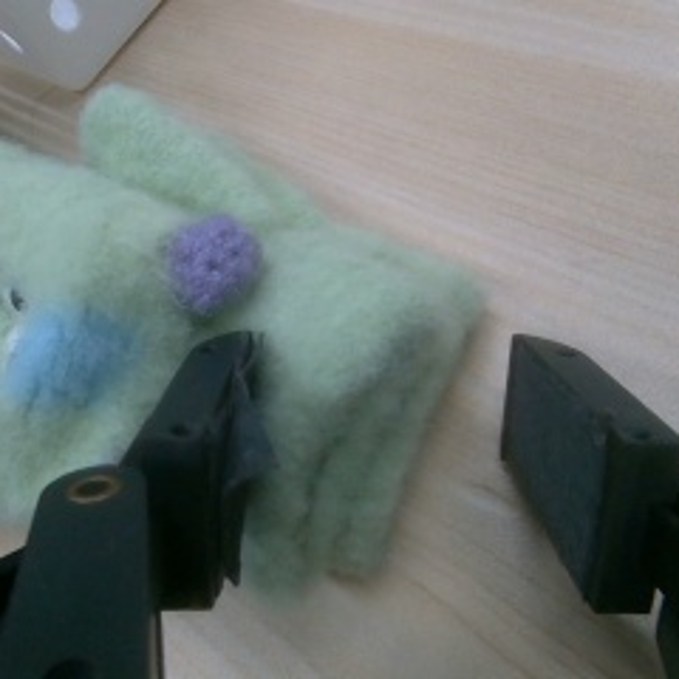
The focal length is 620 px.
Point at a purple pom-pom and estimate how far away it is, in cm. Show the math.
Location: (213, 250)
Opposite edges: (176, 297), (246, 227)
Apparent size = √((246 − 176)² + (297 − 227)²) = 99 px
Real size ≈ 1.7 cm
Distance = focal length × real size ÷ apparent size = 620 × 1.7 ÷ 99 = 10.6 cm
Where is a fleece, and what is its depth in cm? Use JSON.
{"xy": [72, 270], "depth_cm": 10.5}
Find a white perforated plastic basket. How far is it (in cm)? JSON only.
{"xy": [52, 35], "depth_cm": 18.4}
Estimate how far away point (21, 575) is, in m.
0.05
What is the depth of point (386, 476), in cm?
11.2
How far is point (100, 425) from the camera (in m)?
0.09
